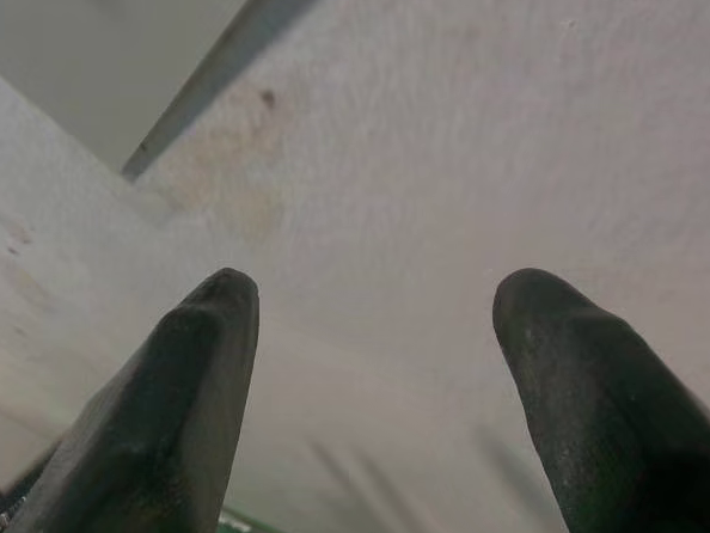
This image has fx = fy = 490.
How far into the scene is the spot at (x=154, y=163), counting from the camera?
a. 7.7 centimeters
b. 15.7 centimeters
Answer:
b
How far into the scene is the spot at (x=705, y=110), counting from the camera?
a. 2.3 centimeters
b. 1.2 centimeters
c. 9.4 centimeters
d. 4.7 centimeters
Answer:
c
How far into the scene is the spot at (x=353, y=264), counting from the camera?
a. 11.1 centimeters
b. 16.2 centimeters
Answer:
b
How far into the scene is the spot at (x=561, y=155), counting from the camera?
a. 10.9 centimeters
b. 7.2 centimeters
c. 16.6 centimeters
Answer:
a
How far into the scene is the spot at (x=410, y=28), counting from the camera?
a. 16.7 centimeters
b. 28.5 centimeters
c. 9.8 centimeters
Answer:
c
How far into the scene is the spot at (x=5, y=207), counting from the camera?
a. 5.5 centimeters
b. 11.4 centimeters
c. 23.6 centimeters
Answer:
c
